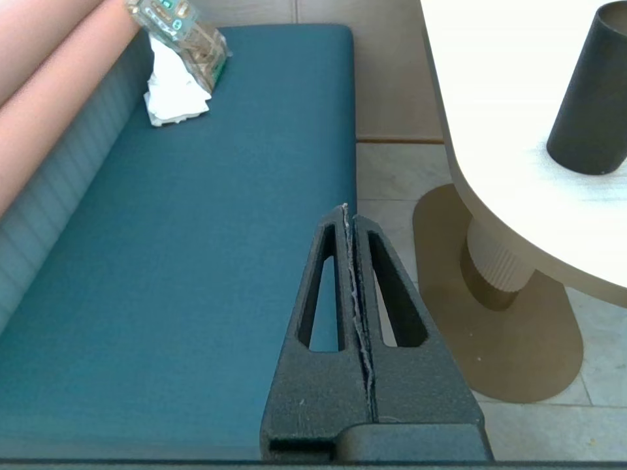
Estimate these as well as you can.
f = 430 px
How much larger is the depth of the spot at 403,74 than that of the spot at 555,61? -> ~97.7 centimeters
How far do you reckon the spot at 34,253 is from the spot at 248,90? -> ~58.1 centimeters
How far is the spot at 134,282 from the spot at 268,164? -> ~33.2 centimeters
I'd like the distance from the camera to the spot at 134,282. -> ~65.1 centimeters
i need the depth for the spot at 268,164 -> ~82.9 centimeters
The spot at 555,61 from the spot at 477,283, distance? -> ~73.8 centimeters
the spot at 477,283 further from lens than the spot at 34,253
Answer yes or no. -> yes
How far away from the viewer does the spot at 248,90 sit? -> ~101.8 centimeters
